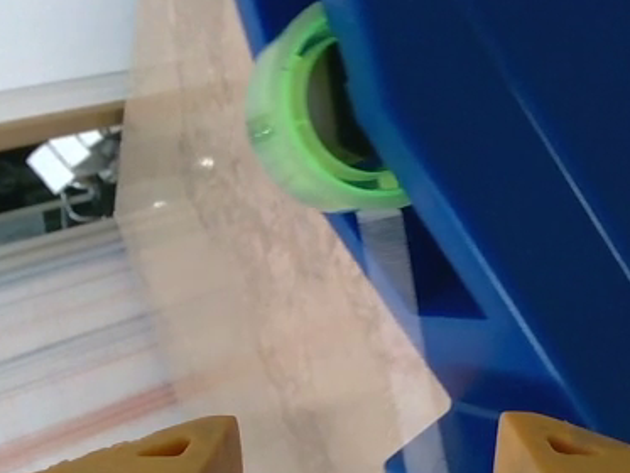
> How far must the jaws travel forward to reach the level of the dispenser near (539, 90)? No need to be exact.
5 cm.
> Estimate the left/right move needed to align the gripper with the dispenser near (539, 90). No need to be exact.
Right by 3 cm.
